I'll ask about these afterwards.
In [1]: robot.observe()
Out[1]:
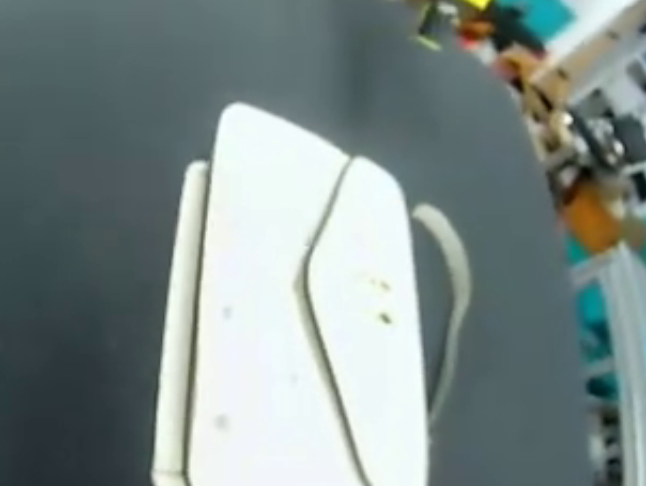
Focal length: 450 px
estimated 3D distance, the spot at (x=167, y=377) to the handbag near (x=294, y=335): 70 millimeters
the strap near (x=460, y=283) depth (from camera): 369 millimeters
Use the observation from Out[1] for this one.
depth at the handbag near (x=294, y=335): 190 millimeters
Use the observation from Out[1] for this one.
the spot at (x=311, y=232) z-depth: 224 millimeters
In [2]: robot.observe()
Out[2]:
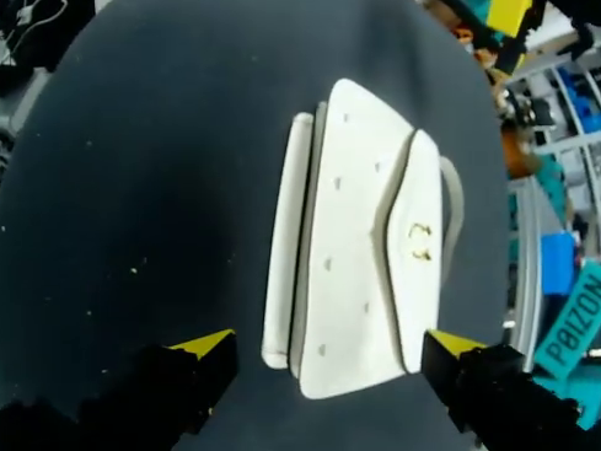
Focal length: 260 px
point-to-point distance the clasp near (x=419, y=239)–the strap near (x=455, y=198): 175 millimeters
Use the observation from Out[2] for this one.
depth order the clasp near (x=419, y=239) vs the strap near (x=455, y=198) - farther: the strap
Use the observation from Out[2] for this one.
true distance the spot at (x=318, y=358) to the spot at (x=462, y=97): 485 millimeters
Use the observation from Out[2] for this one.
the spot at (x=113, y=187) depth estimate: 139 millimeters
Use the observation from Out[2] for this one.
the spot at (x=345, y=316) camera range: 135 millimeters
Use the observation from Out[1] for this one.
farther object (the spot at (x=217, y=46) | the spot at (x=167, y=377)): the spot at (x=217, y=46)
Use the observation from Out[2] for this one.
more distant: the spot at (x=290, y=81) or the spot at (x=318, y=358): the spot at (x=290, y=81)
